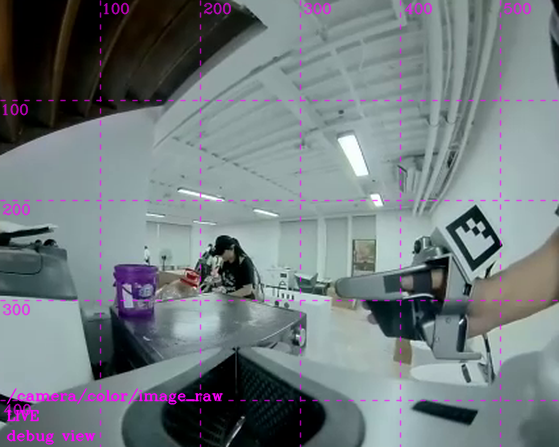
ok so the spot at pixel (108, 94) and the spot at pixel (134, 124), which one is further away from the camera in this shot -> spot at pixel (134, 124)
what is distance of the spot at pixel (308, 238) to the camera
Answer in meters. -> 5.33
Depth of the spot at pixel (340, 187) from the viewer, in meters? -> 4.64
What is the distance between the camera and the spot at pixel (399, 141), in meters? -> 2.68
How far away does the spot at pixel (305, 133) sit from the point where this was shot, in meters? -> 2.33
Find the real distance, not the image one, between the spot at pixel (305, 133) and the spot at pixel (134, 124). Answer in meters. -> 1.81
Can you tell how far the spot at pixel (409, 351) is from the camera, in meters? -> 2.13
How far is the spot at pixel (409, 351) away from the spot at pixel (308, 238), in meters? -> 3.55
